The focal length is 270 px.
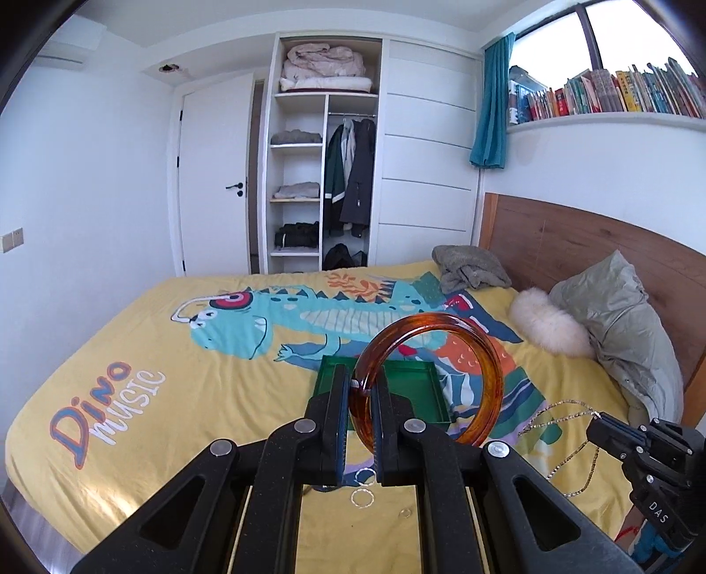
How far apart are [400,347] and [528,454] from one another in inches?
18.86

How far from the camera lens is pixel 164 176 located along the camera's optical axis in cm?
186.1

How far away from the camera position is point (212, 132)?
1728 millimetres

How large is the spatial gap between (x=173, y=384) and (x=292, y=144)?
159.3cm

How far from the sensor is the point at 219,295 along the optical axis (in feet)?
3.634

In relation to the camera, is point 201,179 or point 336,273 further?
point 201,179

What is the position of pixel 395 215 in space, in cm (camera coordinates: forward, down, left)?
(171.8, -56.3, -23.6)

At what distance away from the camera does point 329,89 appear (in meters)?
1.416

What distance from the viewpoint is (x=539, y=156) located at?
3.342 ft

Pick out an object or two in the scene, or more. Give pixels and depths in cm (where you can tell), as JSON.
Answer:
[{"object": "yellow bedspread", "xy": [177, 353], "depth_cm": 68.8}, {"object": "amber bangle", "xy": [481, 353]}]

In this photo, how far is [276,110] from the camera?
1489 millimetres

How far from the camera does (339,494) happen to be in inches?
15.35

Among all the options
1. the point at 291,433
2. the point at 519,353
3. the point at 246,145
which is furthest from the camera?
the point at 246,145

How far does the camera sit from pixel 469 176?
1.631m

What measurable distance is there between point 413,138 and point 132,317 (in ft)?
6.061

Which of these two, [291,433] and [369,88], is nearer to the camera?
[291,433]

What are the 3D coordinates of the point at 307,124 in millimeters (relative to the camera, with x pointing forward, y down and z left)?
(1839, -1424, 419)

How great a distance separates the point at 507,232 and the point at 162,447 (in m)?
1.674
